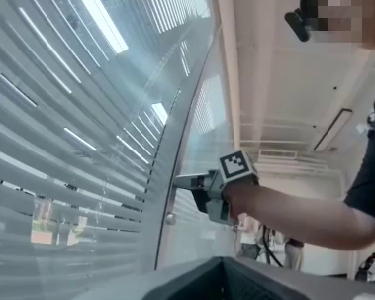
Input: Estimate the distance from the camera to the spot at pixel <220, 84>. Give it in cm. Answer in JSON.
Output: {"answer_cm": 116.9}
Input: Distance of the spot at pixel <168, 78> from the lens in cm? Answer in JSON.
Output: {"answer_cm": 44.5}
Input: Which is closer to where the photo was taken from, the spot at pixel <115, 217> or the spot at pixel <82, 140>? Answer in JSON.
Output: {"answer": "spot at pixel <82, 140>"}
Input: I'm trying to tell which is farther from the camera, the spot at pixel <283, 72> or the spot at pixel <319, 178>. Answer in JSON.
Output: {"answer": "spot at pixel <319, 178>"}
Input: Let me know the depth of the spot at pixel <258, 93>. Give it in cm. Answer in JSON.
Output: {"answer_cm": 258.9}
